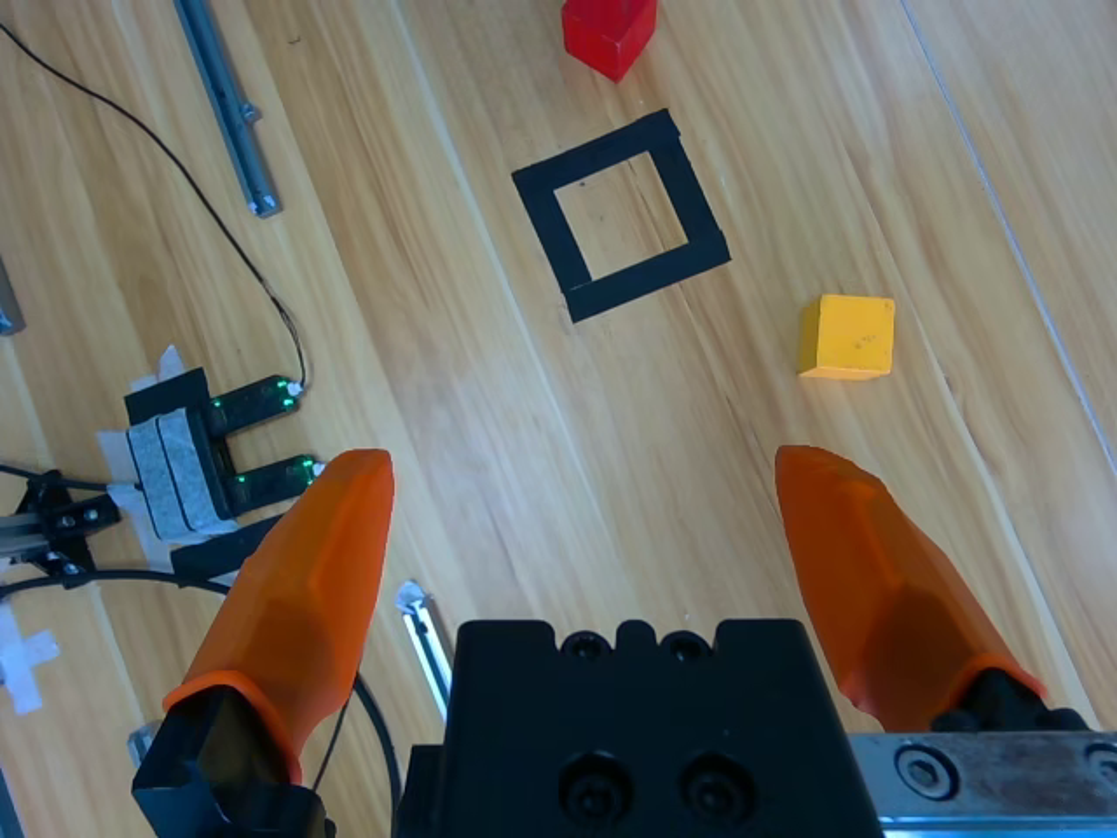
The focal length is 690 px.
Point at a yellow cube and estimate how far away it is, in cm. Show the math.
Pixel: (847, 337)
Edge pixels: (846, 295), (846, 379)
Size in pixels = 379 - 295 = 84 px
True size ≈ 4.5 cm
Distance = focal length * true size / size in pixels = 690 * 4.5 / 84 = 37.0 cm
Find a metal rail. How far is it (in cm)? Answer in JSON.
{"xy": [227, 105], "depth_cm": 42.1}
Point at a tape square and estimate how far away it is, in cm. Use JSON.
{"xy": [648, 288], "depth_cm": 41.2}
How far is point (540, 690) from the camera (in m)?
0.074
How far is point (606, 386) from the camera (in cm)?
41.3
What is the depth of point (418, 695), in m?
0.415
